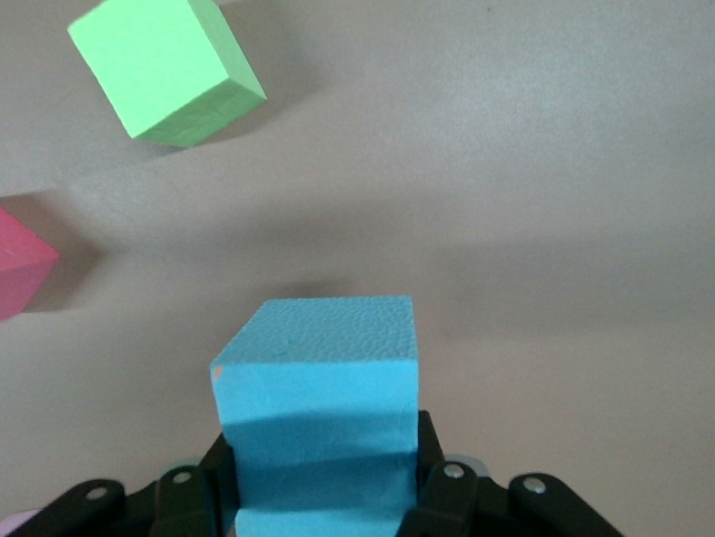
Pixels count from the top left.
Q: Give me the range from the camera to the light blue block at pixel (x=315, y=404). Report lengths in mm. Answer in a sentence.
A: It's roughly 117 mm from the lens.
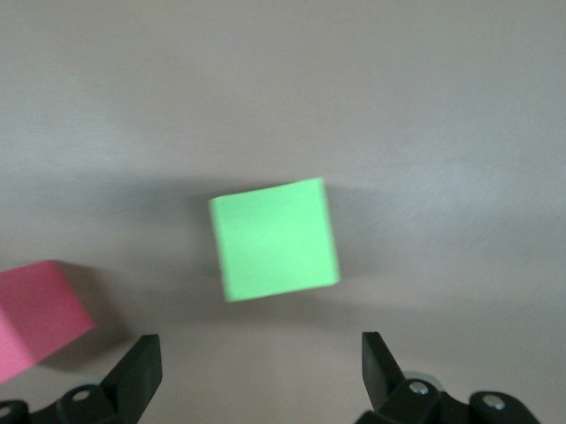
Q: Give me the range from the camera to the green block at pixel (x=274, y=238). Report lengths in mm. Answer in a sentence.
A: It's roughly 186 mm from the lens.
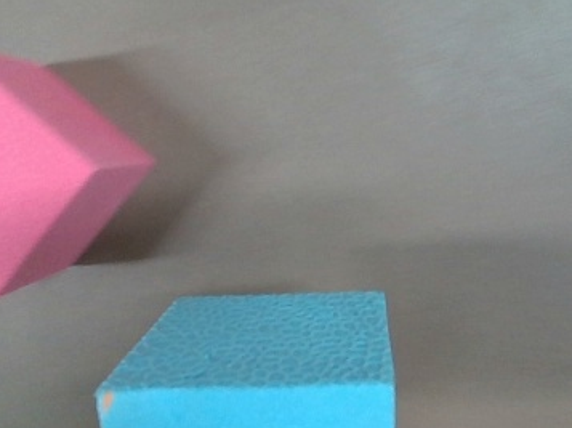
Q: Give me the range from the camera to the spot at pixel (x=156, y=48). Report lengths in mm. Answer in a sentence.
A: It's roughly 251 mm from the lens.
